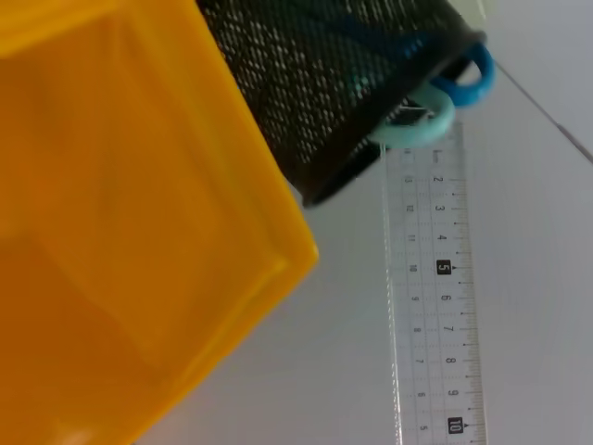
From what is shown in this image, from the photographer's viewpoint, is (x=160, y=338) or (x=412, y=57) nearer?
(x=412, y=57)

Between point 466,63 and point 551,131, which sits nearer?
point 466,63

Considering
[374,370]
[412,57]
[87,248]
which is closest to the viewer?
[412,57]

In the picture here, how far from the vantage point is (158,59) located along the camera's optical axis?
0.116m

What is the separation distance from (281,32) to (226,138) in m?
0.059

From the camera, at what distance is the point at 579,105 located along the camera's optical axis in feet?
1.593

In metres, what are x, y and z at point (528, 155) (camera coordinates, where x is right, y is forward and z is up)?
(0.175, 0.439, 0.053)

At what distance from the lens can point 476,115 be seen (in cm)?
43.8

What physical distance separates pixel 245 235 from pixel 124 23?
0.169 ft

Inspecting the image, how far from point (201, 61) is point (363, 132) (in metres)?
0.061

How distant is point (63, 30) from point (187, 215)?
0.057m

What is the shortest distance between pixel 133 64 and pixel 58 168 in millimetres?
92

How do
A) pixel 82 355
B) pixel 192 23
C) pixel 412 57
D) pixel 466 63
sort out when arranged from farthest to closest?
pixel 82 355, pixel 466 63, pixel 412 57, pixel 192 23

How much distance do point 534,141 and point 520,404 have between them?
0.208 meters

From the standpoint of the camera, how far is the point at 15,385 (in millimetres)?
254

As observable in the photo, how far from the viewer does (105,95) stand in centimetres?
13.7

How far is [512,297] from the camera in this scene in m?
0.379

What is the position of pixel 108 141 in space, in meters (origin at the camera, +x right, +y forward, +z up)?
(-0.053, 0.153, 0.022)

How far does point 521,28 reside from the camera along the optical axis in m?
0.504

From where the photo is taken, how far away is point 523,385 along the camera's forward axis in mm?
354

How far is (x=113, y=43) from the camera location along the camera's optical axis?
11.9cm

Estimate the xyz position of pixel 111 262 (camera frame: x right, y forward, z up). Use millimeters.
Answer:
(-75, 222, -15)
